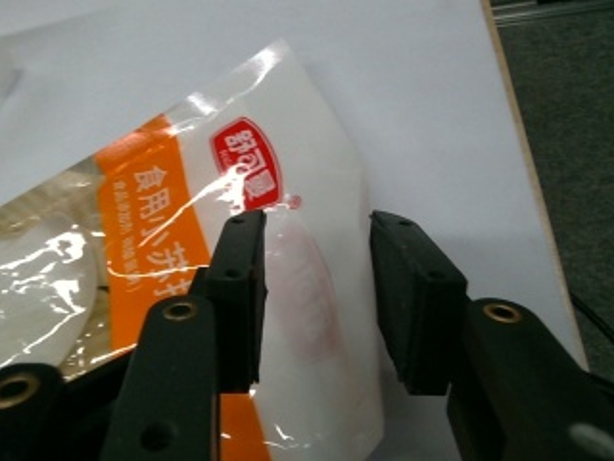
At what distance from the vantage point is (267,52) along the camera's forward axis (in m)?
0.19

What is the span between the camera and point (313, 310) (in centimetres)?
10.9

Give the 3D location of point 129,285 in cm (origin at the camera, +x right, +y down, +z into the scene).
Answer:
(-6.2, 1.9, 14.1)

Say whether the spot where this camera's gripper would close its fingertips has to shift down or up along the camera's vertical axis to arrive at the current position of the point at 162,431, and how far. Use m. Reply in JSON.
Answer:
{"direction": "down", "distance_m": 0.018}

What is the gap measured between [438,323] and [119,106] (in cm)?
20.9

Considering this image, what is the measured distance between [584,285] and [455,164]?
80.6 centimetres

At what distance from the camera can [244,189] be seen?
15.4cm

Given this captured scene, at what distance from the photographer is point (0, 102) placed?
25.6cm

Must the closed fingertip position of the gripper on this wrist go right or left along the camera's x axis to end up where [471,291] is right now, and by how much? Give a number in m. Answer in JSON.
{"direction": "right", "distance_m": 0.047}

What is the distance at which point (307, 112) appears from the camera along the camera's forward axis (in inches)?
6.65

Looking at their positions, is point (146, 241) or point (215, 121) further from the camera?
point (215, 121)

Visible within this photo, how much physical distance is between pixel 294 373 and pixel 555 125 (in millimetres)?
1081

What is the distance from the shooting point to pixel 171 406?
0.167 feet

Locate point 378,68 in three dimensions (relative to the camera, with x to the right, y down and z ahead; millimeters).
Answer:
(31, -72, 186)

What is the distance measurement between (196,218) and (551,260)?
117 mm

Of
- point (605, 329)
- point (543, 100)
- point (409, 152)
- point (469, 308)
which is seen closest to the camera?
point (469, 308)

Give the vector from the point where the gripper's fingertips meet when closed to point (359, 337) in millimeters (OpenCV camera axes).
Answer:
(11, 20, -8)

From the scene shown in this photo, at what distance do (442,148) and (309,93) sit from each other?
58mm

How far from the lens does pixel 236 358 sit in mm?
78

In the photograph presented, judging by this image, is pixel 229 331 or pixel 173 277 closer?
pixel 229 331

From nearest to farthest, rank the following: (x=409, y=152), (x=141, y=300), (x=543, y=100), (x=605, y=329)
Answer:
1. (x=141, y=300)
2. (x=409, y=152)
3. (x=605, y=329)
4. (x=543, y=100)

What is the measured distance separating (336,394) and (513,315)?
0.04 m

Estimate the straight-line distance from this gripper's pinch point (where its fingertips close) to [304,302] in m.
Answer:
0.01

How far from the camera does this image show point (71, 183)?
17.4cm

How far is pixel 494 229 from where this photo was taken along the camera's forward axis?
0.14m

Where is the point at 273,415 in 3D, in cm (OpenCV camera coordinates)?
(-0.8, 4.3, 9.6)
